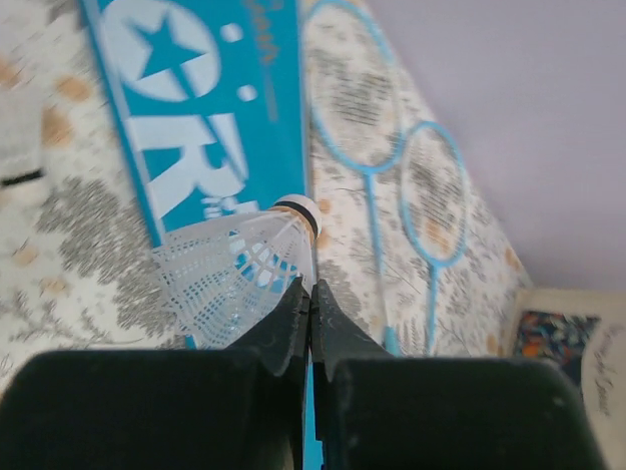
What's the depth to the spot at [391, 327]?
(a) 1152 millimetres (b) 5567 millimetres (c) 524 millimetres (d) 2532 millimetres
(c) 524 millimetres

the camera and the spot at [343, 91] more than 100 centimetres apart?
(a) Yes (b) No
(b) No

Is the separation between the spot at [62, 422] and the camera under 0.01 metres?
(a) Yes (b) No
(b) No

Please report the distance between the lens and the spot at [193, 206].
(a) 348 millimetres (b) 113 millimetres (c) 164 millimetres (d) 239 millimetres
(a) 348 millimetres

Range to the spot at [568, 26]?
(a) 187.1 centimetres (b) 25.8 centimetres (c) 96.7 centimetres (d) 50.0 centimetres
(d) 50.0 centimetres

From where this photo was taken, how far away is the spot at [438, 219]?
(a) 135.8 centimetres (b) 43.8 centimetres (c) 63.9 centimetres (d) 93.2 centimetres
(c) 63.9 centimetres

